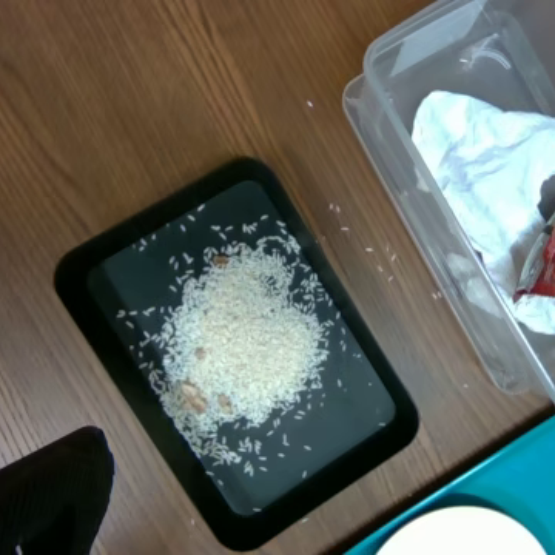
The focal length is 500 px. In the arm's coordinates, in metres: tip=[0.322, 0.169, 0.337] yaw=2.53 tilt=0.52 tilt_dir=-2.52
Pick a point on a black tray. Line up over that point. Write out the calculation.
Black tray: pixel (121, 270)
Going straight down, the gripper lands at: (275, 331)
Gap right in the picture: about -0.126 m
Gap up in the picture: about 0.049 m
Picture right, in the arm's axes = (cos(yaw), sin(yaw)) = (cos(2.53), sin(2.53)) = (-0.819, 0.574)
Picture up, in the arm's axes = (-sin(yaw), cos(yaw)) = (-0.574, -0.819)
Move = gap right * picture right + gap up * picture up = -0.126 * (-0.819, 0.574) + 0.049 * (-0.574, -0.819) = (0.075, -0.112) m
Target = tip + move = (0.322, 0.169) + (0.075, -0.112) = (0.397, 0.057) m
Length of the move = sqrt(0.075^2 + (-0.112)^2) = 0.135 m
Lined up before the move (within 0.02 m)? 0.135 >= 0.02, so no
